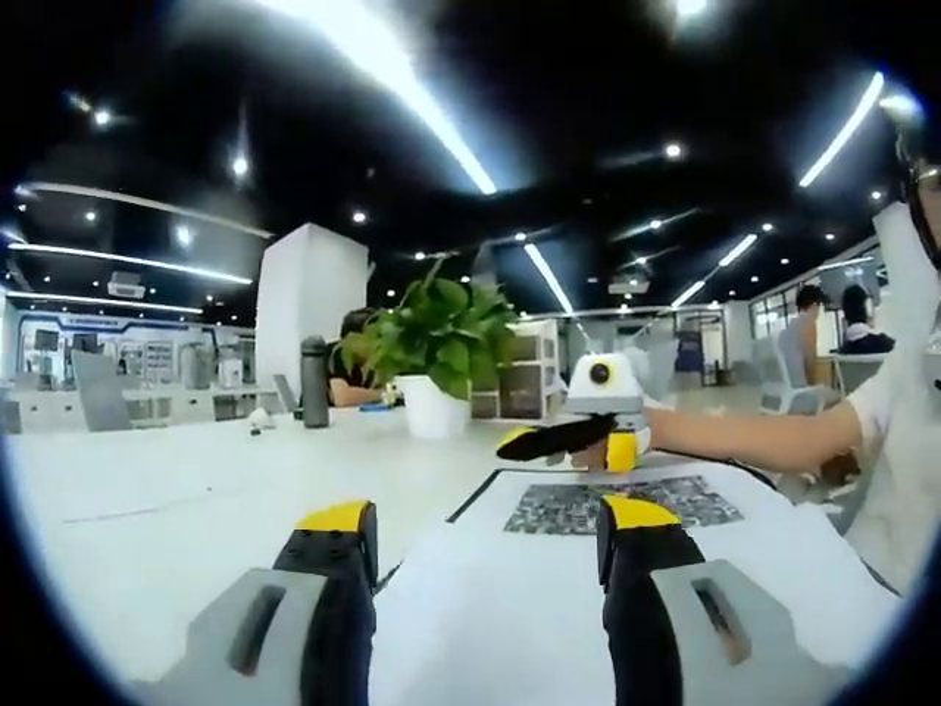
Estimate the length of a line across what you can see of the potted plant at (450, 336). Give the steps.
Actual size ≈ 29.3 cm
Opposite edges: (400, 387), (498, 289)
Apparent size = √((498 − 400)² + (387 − 289)²) = 139 px
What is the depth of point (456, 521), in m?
0.252
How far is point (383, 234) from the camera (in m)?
3.991
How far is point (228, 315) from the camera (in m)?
4.122
